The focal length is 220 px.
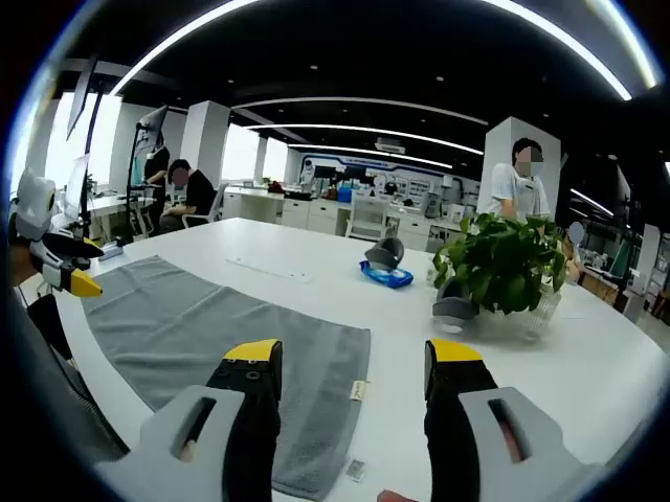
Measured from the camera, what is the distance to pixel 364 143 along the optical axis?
5.580m

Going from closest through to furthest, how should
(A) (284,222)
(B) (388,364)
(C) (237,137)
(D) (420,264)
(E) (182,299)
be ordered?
(B) (388,364), (E) (182,299), (D) (420,264), (A) (284,222), (C) (237,137)

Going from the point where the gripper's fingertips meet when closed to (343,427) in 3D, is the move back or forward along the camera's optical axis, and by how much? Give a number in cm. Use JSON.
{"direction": "forward", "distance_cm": 7.3}

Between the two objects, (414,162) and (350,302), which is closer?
(350,302)

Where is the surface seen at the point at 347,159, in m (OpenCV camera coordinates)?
(0.012, -2.304, 5.704)

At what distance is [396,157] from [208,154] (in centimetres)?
466.4

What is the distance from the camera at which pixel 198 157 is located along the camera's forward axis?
3.656 metres

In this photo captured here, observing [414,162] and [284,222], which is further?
[414,162]

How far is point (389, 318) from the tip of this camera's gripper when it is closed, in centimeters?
37.2

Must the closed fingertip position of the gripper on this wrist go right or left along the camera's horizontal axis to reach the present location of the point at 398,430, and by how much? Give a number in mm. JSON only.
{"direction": "right", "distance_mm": 53}

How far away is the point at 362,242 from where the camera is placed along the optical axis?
3.703 ft

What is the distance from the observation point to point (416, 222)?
2690 millimetres

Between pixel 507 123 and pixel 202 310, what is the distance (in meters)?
3.899

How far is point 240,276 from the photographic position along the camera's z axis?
0.546 meters

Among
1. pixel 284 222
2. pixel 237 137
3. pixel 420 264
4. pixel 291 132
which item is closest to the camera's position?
pixel 420 264

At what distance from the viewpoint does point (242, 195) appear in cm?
311.6

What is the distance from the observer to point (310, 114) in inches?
185.89

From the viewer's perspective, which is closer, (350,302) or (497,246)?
(497,246)

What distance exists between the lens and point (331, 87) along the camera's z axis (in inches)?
125.72

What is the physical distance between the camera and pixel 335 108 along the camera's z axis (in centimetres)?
416.5

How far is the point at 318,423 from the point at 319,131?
620.2 cm

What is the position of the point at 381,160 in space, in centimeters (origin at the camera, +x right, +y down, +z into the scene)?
(92.1, -221.6, 551.0)

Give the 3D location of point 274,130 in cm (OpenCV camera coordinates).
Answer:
(-202.4, -323.0, 543.6)

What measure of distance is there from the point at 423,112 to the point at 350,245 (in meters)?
3.870

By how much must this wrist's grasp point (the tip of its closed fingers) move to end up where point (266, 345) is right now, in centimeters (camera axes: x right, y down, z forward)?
(-5.1, -0.6, -3.2)

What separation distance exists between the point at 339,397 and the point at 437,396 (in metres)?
0.243

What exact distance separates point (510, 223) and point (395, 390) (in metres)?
0.489
